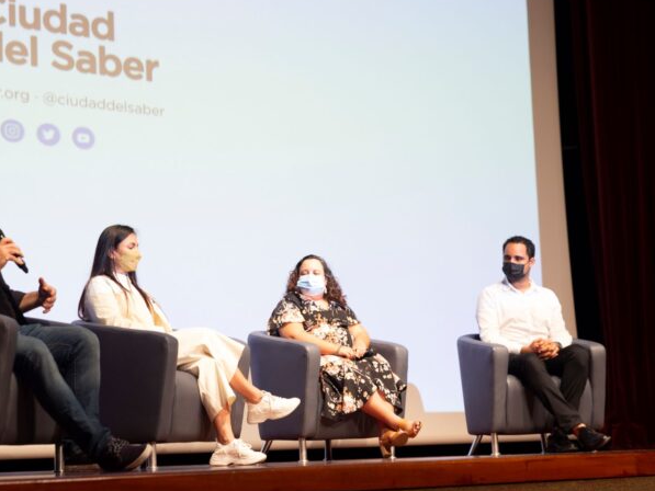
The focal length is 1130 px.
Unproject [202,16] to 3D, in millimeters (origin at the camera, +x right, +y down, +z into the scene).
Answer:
(-537, -983, 4880)

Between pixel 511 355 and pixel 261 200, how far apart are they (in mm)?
1272

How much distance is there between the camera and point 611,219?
243 inches

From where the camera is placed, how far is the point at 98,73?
4559 mm

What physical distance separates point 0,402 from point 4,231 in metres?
1.22

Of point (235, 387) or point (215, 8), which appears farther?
point (215, 8)

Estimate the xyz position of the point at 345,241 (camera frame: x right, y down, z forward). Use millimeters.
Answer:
(80, -17, 5137)

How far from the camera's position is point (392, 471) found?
2822mm

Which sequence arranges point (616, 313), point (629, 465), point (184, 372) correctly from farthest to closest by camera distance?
point (616, 313) → point (184, 372) → point (629, 465)

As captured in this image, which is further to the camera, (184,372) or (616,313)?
(616,313)

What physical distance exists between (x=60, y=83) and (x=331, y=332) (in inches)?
57.3

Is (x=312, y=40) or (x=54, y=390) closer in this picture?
(x=54, y=390)

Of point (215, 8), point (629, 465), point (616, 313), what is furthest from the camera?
point (616, 313)

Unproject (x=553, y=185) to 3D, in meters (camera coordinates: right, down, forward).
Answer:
(1.20, -0.32, 5.99)

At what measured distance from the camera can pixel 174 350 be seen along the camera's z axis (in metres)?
3.79

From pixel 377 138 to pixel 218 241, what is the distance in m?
1.00

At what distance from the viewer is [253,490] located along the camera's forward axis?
102 inches

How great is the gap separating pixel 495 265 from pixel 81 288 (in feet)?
7.00

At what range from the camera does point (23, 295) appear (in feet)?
12.1

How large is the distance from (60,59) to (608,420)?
341 centimetres

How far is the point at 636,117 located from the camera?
6.34m

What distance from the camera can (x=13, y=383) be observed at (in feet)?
11.3

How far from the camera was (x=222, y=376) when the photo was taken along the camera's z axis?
403cm
